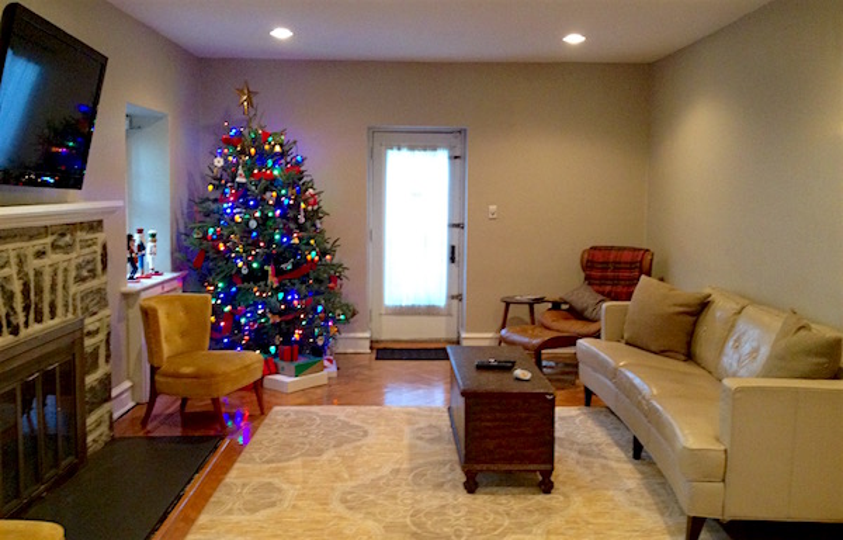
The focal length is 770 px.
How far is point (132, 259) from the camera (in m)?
5.217
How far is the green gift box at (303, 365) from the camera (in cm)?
566.4
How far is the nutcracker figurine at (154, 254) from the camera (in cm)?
550.8
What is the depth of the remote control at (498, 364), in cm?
409.4
